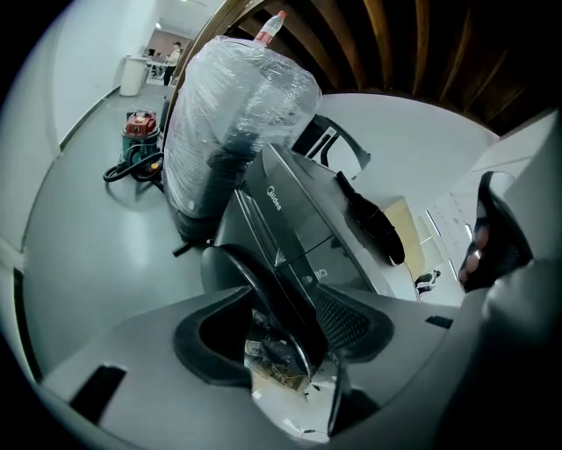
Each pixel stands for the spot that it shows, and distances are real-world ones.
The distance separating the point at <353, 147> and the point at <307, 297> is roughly 106 centimeters.
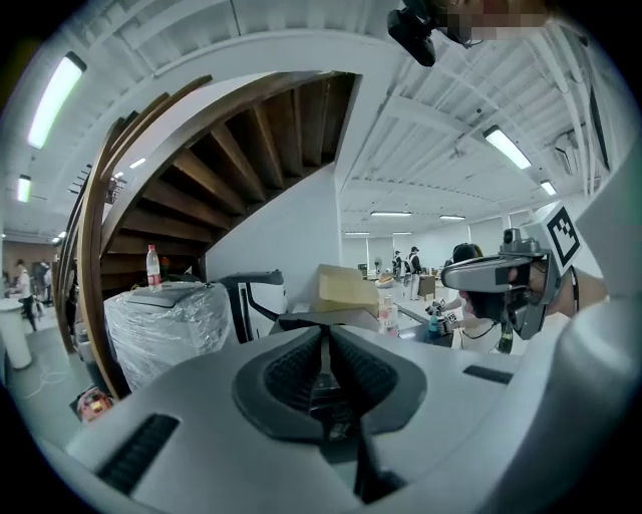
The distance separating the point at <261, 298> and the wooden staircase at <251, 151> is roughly 124 centimeters.
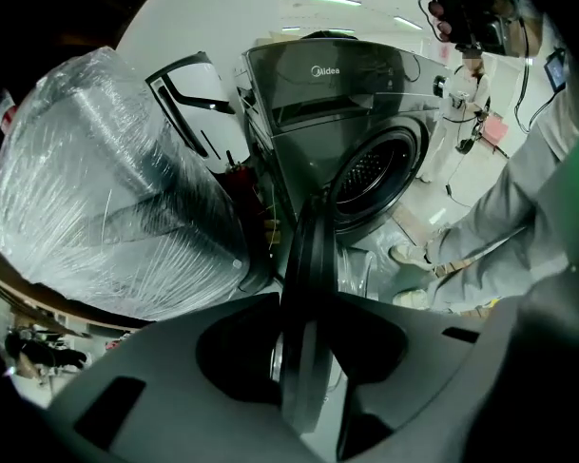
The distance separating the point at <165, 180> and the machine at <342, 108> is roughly 41 centimeters.
